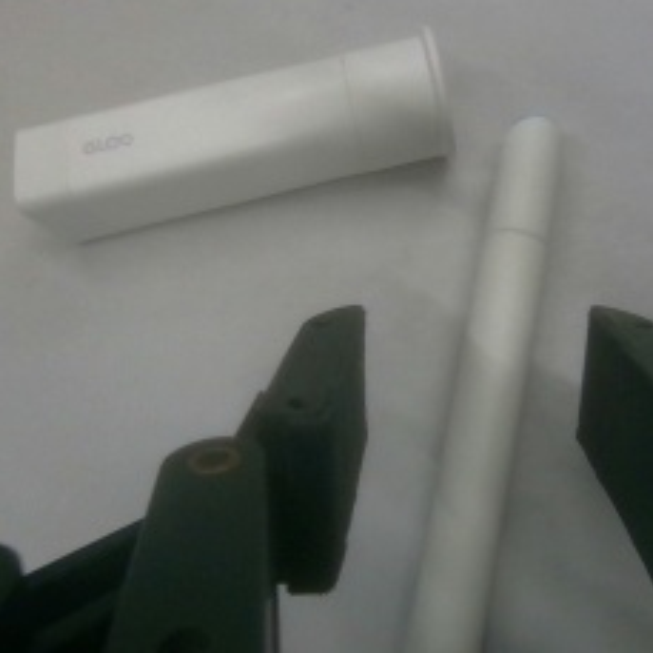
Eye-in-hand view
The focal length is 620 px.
As the camera sees it, on which side, right or left, is the slim white pen at column 500, row 355 free to be touched without a sideways swipe also catching the short white square-bodied tube at column 229, row 129?
A: left
B: right
Answer: B
Excluding the object nearer the left edge of the view, which one remains, the slim white pen at column 500, row 355 or the short white square-bodied tube at column 229, row 129?
A: the slim white pen
B: the short white square-bodied tube
Answer: A
